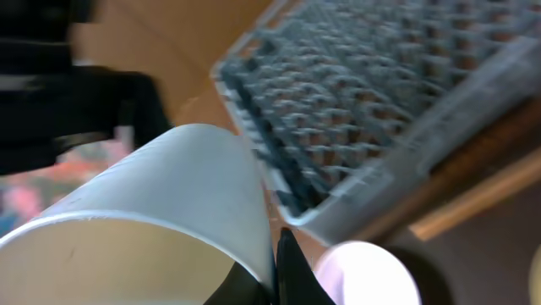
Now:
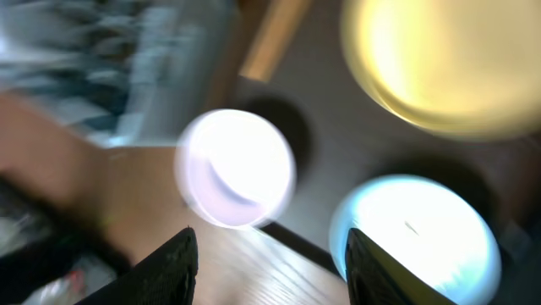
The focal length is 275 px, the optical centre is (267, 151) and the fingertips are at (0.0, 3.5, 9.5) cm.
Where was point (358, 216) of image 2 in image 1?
out of view
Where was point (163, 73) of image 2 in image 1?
[349, 194]
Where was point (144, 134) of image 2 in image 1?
[310, 225]
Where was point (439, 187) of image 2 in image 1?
out of view
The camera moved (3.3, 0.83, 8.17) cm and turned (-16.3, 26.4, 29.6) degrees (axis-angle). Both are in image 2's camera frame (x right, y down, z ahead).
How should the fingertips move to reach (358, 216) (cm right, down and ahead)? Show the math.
In image 1: out of view, so can't triangulate
Depth: about 27.8 cm
Right of the camera = (x - centre x) * depth / focal length = (358 - 267) * 27.8 / 275 = 9.2 cm
Down from the camera = (y - centre y) * depth / focal length = (216 - 151) * 27.8 / 275 = 6.6 cm
Offset = (right, down, depth) - fingertips = (9.2, 6.6, 27.8) - (0.0, 3.5, 9.5) = (9.2, 3.1, 18.3) cm
Between the fingers? no
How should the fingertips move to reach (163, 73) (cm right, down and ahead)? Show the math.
In image 1: (349, 194)
Lens distortion: small
Corrected for the turn = (349, 194) rotated by (16.3, -26.4, -29.6) degrees = (214, 104)
Disparity in x = 214 - 163 = 51 px
Pixels from centre = 214 - 267 = -53 px
Depth = (focal length * move right - pixels from centre * move ahead) / disparity = (275 * 3.3 - (-53) * 8.17) / 51 = (907.5 - (-433.01)) / 51 = 1340.51 / 51 = 26.3 cm
Right of the camera = (x - centre x) * depth / focal length = (163 - 267) * 26.3 / 275 = -9.9 cm
Down from the camera = (y - centre y) * depth / focal length = (73 - 151) * 26.3 / 275 = -7.5 cm
Offset = (right, down, depth) - fingertips = (-9.9, -7.5, 26.3) - (0.0, 3.5, 9.5) = (-9.9, -11.0, 16.8) cm
Between the fingers? no
